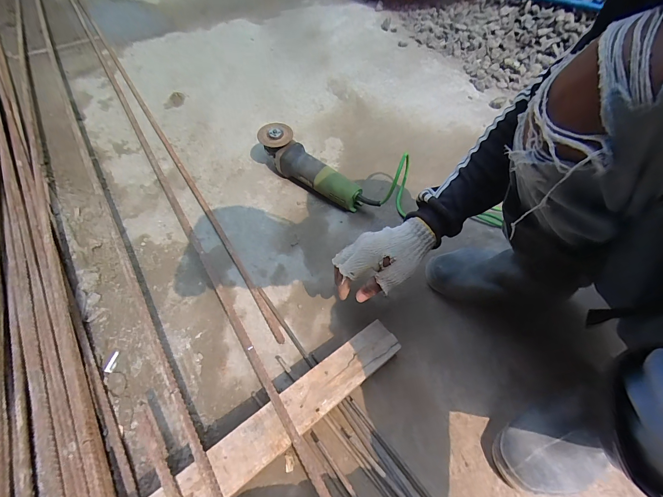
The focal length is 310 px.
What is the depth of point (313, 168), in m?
0.687
